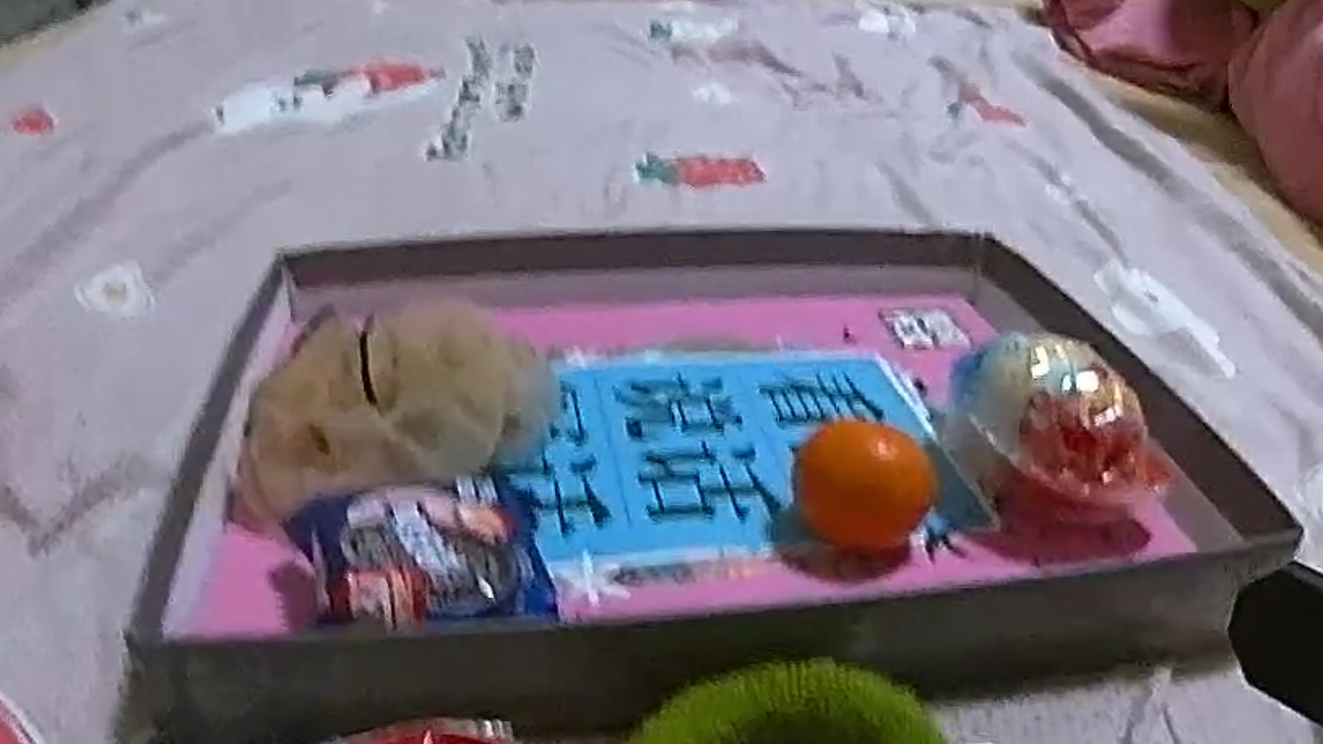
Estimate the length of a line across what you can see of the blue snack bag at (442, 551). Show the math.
Actual span ~ 5.4 cm
Edge pixels: (305, 558), (534, 547)
Span in pixels = sqrt((534 - 305)**2 + (558 - 547)**2) = 229 px
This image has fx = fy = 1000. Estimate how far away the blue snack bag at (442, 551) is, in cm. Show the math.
Distance = focal length * actual span / span in pixels = 1000 * 5.4 / 229 = 23.6 cm
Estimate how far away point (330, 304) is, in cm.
38.4
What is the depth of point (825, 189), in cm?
54.1
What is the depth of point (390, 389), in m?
0.28
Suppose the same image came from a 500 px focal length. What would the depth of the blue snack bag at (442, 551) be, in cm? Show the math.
Distance = focal length * actual span / span in pixels = 500 * 5.4 / 229 = 11.8 cm
